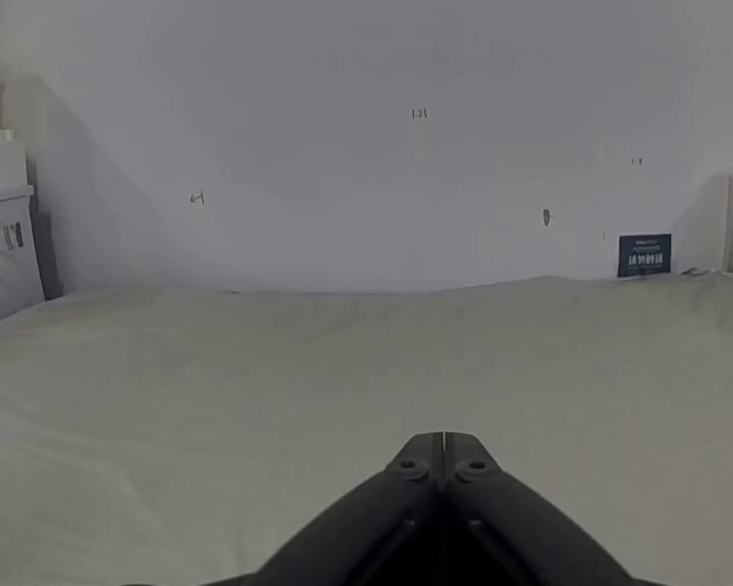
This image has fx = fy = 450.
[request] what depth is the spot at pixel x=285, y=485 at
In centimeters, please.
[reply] 47.5 centimeters
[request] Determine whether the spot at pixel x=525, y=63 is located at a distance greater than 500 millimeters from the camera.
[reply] Yes
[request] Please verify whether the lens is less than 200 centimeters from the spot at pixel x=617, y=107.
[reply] Yes
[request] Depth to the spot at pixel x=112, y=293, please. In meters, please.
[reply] 1.201 meters
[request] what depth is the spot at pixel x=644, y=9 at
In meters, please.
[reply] 0.909 meters
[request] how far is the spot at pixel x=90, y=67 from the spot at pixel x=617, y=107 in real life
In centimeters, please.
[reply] 161.0 centimeters
